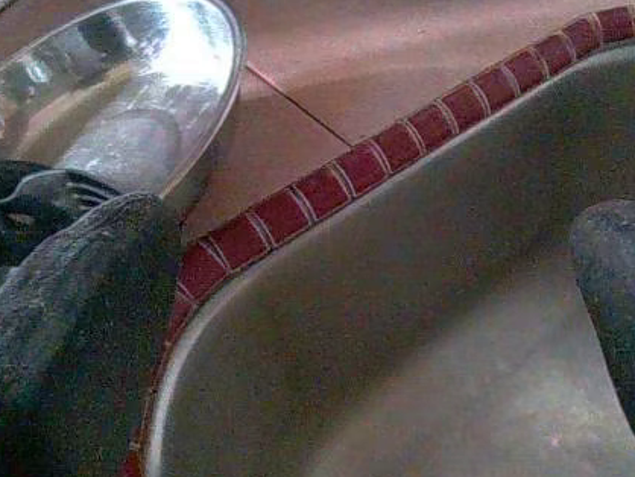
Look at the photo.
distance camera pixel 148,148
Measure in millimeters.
266 mm
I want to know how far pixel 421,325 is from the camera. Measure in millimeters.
324 mm
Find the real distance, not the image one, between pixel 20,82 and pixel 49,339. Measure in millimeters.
273 mm
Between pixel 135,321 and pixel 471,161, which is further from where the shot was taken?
pixel 471,161
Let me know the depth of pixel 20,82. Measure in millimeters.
295 mm
